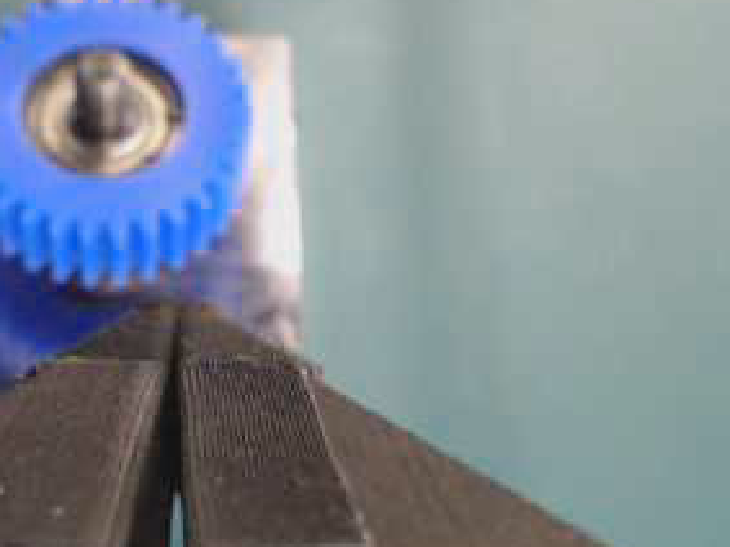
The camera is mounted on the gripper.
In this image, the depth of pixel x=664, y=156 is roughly 0.436 meters.
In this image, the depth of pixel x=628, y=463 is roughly 0.390 meters.
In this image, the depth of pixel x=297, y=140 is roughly 0.425 meters.
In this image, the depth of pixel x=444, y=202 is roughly 0.421 meters.
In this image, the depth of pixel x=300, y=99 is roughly 0.432 meters.
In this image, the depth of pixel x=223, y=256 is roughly 0.385 meters.
